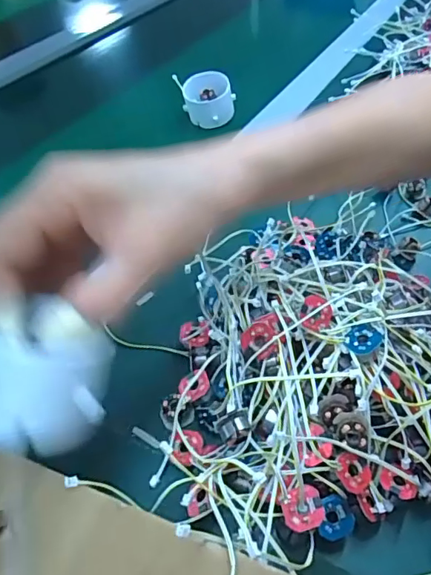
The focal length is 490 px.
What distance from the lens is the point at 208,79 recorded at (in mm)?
520

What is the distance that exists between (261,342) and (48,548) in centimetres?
13.5

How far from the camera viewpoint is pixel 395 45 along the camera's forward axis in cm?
56.6

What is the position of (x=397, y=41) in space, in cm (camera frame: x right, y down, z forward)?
(22.5, -30.4, 57.1)

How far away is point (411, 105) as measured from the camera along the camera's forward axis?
10.68 inches

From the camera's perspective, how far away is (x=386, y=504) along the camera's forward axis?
0.259 m

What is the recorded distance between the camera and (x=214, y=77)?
518mm

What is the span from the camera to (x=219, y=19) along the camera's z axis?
938 mm

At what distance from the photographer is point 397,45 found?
1.835 feet

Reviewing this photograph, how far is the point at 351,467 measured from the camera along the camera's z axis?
0.254 meters

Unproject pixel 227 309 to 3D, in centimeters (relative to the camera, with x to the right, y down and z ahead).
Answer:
(0.9, 1.2, 30.7)

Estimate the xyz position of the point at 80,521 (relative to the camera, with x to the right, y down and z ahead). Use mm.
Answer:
(-57, 100, 221)

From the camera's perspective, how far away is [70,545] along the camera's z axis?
0.706ft
